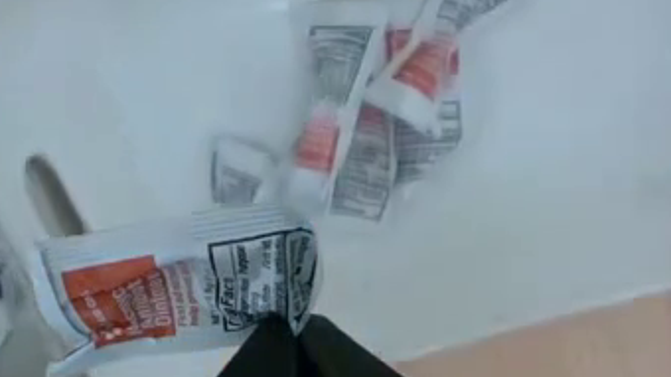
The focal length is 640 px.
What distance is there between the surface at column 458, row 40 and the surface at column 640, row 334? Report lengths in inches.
around 4.9 inches
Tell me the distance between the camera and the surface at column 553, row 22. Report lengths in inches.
around 8.1 inches
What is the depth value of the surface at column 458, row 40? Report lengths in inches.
around 8.1 inches
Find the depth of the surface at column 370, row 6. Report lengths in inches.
around 8.0 inches
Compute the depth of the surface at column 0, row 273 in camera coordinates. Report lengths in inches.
around 8.9 inches
